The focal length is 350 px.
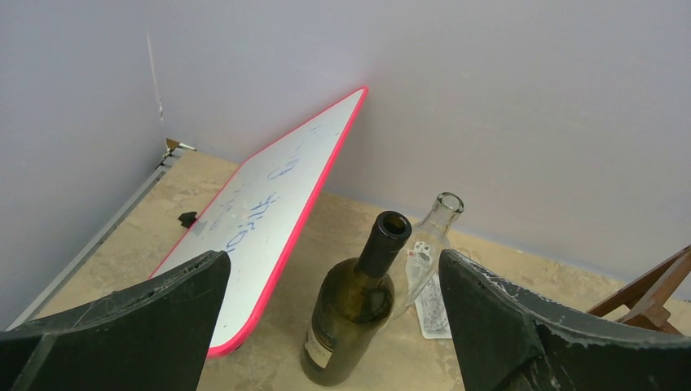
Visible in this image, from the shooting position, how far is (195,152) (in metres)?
0.685

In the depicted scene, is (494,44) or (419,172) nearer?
(494,44)

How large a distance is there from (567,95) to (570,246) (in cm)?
32.9

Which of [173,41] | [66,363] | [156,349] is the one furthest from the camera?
[173,41]

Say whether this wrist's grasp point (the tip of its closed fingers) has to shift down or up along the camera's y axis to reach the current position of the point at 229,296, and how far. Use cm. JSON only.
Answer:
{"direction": "down", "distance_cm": 5.0}

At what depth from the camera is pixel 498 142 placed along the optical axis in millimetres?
549

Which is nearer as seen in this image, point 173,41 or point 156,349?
point 156,349

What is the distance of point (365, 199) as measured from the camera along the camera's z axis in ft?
2.285

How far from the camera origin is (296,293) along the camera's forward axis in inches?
20.84

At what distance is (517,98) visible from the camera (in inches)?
19.57

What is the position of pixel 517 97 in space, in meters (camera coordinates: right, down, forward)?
(0.237, -0.145, 0.496)

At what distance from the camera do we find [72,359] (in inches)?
2.59

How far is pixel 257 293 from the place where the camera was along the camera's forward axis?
0.242 metres

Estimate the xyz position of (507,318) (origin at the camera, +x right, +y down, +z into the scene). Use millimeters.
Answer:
(38, 29, 84)

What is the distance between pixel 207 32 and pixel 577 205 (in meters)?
0.671

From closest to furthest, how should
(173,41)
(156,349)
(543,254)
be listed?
(156,349) → (173,41) → (543,254)

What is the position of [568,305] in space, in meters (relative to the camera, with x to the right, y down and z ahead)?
(0.399, 0.195, 0.636)

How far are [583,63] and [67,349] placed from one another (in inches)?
22.10

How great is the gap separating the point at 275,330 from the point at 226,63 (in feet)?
1.357

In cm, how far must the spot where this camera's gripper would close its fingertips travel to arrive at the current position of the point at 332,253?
45.3

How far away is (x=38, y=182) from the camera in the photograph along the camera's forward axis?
426 millimetres

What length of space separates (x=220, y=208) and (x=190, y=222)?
0.266 ft

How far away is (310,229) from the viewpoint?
0.620m

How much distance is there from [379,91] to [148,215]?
1.371ft

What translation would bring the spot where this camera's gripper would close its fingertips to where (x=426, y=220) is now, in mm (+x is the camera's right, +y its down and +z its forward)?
(89, -2, 230)

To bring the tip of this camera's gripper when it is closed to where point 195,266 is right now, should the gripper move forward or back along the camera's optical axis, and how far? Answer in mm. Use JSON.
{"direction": "back", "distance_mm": 29}
